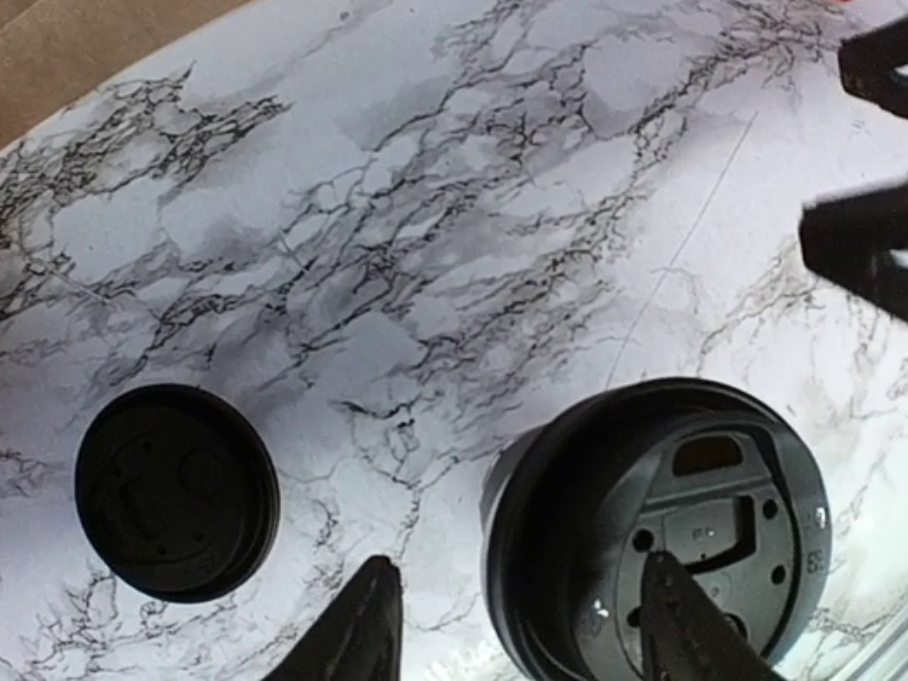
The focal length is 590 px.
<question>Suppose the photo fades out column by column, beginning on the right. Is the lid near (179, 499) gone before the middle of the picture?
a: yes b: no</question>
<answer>b</answer>
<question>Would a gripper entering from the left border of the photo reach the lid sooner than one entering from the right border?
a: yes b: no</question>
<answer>a</answer>
